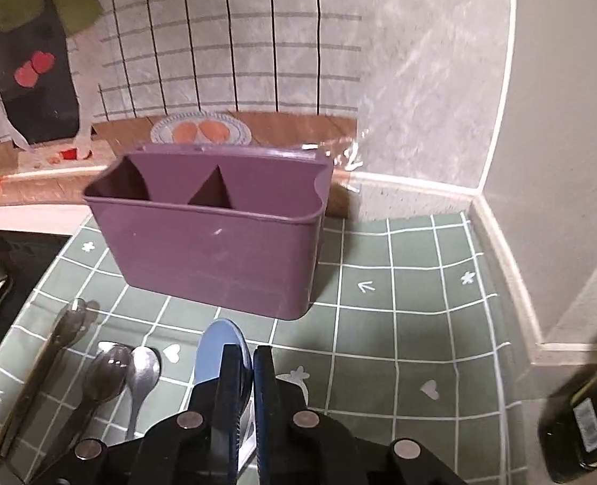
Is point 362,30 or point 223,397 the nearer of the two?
point 223,397

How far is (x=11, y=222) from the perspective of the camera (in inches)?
14.62

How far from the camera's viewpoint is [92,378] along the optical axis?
0.204 meters

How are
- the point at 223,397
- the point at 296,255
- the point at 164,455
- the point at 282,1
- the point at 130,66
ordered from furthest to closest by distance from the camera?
the point at 130,66, the point at 282,1, the point at 296,255, the point at 223,397, the point at 164,455

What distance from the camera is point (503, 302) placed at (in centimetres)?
23.3

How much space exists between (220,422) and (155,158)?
25.6 cm

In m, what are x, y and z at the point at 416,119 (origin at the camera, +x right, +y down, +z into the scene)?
(0.120, -0.121, 0.296)

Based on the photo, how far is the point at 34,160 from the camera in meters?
0.366

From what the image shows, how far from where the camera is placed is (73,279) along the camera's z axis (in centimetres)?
28.0

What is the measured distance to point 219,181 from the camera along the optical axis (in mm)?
263

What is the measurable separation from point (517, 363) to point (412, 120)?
9.22 inches

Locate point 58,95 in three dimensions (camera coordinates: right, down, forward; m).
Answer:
(-0.289, -0.195, 0.301)

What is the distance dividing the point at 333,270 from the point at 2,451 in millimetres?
337

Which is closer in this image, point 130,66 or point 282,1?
point 282,1

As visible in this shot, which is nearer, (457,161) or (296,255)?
(296,255)

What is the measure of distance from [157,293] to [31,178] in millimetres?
326

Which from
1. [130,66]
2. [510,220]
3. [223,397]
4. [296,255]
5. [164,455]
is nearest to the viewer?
[164,455]

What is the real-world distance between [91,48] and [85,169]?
0.555 ft

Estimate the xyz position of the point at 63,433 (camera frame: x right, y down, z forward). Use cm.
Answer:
(-16.9, 14.1, 16.6)

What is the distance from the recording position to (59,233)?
1.128ft

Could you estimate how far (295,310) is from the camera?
0.256 m

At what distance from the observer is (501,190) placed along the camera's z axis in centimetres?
28.1

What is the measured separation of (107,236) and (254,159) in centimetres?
13.9
